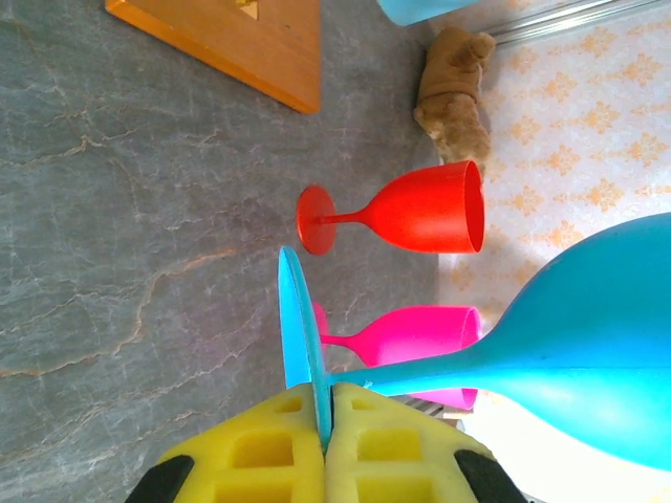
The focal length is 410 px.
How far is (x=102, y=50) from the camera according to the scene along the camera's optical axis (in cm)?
25.0

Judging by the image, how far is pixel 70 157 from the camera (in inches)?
9.17

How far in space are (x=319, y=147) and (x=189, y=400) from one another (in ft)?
0.941

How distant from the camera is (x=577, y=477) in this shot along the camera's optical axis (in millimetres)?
704

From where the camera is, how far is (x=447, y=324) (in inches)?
12.81

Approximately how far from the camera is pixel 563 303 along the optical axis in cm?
13.8

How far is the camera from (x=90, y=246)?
0.242m

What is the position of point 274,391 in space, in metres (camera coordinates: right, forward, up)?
(-0.052, 0.381, -0.129)

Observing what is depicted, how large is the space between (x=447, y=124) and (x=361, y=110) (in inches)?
7.74

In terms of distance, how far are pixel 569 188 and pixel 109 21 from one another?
75.9cm

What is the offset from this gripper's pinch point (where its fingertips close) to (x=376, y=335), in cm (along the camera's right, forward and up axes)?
(3.9, 26.8, -3.8)

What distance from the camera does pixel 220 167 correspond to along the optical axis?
0.330 metres

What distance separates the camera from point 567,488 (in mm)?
710

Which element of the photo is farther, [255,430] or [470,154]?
[470,154]

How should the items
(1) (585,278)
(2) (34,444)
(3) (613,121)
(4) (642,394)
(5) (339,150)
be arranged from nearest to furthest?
(4) (642,394) → (1) (585,278) → (2) (34,444) → (5) (339,150) → (3) (613,121)

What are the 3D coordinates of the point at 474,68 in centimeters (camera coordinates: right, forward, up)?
(24.2, 68.7, 30.9)

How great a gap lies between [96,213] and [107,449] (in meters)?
0.143

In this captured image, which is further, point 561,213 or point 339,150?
point 561,213

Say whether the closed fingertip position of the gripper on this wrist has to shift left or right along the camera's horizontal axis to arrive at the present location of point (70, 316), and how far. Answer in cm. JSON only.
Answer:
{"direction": "left", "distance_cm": 14.8}

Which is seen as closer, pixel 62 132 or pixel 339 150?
pixel 62 132

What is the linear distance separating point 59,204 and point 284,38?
0.246 metres

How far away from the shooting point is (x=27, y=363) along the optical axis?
0.213m

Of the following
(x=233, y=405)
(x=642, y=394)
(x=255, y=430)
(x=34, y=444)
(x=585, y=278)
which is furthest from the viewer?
(x=233, y=405)

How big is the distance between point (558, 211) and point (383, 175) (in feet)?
1.248

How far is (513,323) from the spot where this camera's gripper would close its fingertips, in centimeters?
8.3

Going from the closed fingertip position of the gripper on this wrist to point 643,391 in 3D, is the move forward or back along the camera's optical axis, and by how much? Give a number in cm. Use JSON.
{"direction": "forward", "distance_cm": 1.9}

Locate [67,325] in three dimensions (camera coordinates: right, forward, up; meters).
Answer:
(-0.148, 0.229, -0.041)
